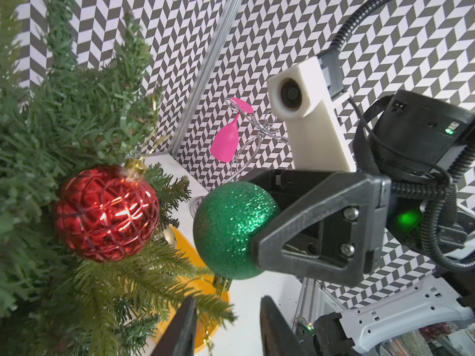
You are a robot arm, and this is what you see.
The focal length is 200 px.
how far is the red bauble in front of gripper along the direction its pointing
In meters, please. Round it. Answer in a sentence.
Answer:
Along the gripper's pointing direction, the red bauble lies ahead of the fingertips by 0.02 meters.
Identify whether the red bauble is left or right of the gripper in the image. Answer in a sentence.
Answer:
Relative to the gripper, the red bauble is on the left.
